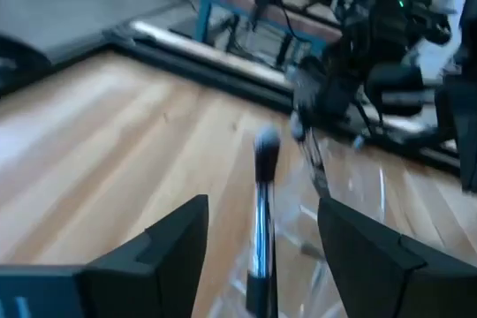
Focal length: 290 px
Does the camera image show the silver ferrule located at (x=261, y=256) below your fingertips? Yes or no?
Yes.

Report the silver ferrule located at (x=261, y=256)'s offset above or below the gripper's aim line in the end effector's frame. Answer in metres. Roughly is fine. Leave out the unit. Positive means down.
0.04

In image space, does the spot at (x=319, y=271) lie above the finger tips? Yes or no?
No.

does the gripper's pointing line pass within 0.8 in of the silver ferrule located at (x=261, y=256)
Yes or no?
No.

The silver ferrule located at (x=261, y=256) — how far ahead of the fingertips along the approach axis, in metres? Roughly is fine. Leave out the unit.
0.02

